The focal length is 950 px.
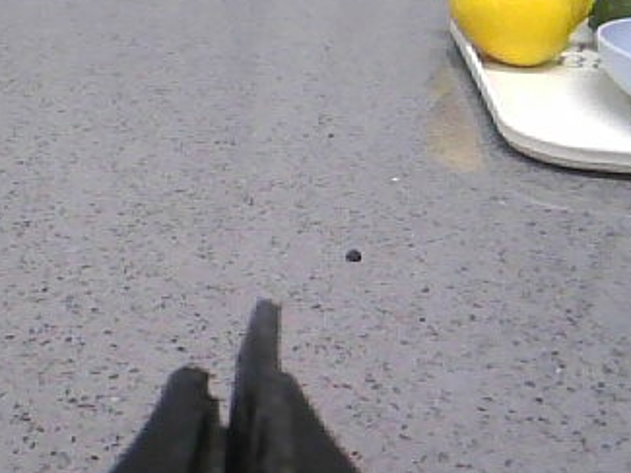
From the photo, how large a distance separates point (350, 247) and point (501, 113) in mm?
153

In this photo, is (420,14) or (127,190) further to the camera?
(420,14)

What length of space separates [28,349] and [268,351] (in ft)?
0.532

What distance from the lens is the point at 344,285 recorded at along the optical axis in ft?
1.049

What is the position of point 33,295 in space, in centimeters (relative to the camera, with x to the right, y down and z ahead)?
(-8.8, 1.8, 29.1)

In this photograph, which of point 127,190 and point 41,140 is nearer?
point 127,190

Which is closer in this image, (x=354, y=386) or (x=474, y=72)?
(x=354, y=386)

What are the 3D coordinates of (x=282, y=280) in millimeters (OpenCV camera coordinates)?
(-11, 15, 318)

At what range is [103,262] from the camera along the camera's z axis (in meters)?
0.315

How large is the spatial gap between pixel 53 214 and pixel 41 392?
111 mm

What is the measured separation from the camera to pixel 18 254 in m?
0.314

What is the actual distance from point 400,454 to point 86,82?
12.25 inches

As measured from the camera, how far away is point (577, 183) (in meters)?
0.427

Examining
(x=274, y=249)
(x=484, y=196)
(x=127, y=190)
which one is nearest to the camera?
(x=274, y=249)

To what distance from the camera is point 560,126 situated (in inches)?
19.54

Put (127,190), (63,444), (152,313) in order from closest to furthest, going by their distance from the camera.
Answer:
(63,444), (152,313), (127,190)

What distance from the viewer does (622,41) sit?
1.866 ft

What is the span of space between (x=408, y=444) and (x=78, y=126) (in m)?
0.246

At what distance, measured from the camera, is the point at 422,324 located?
0.302 metres

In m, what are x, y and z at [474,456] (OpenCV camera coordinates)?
(0.040, 0.056, 0.246)

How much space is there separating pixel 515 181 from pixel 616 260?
0.074m

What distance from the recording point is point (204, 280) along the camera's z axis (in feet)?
1.024

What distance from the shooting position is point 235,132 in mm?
441
